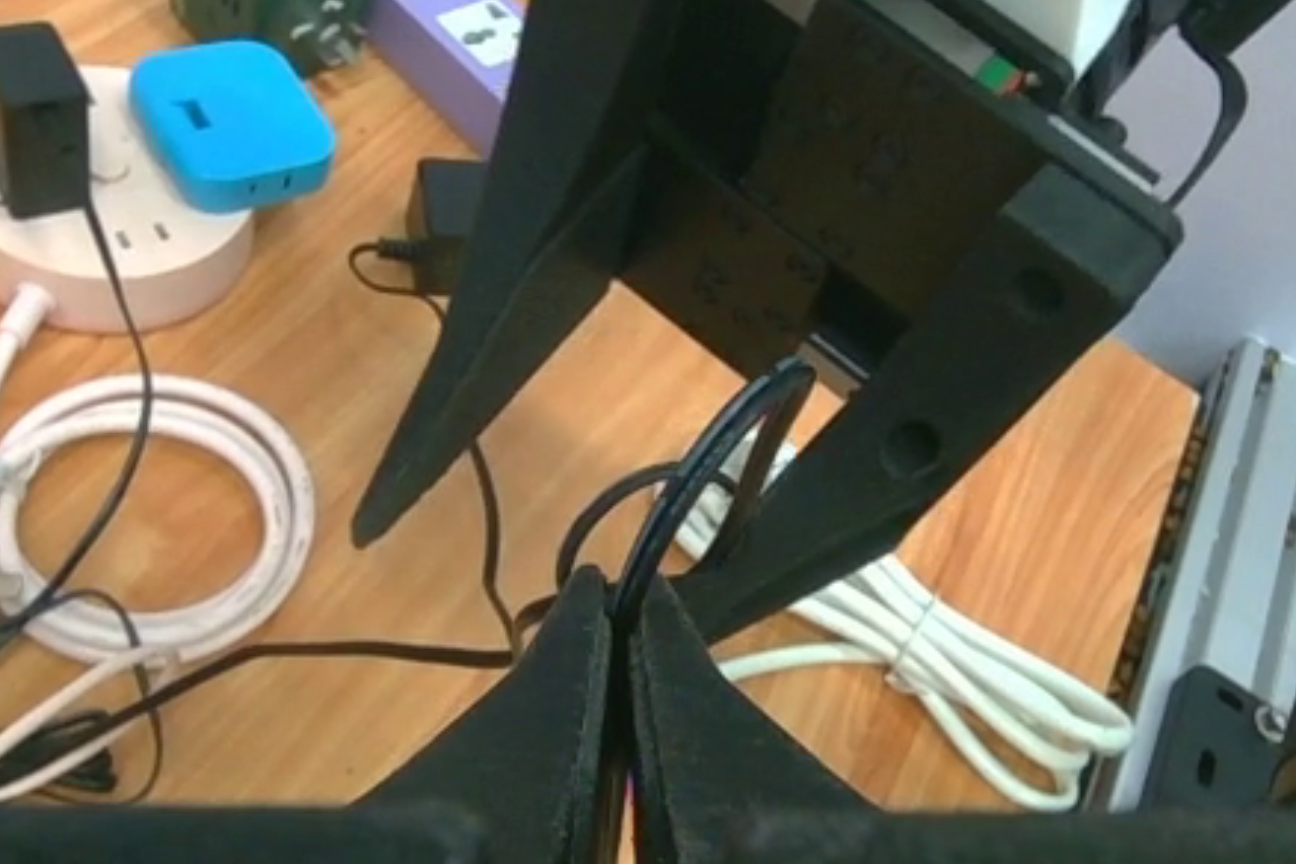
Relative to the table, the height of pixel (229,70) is two inches.
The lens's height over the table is fourteen inches.
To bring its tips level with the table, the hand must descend nine inches.
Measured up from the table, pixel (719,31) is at ten inches.
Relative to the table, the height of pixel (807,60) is ten inches.
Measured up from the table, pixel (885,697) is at zero inches.
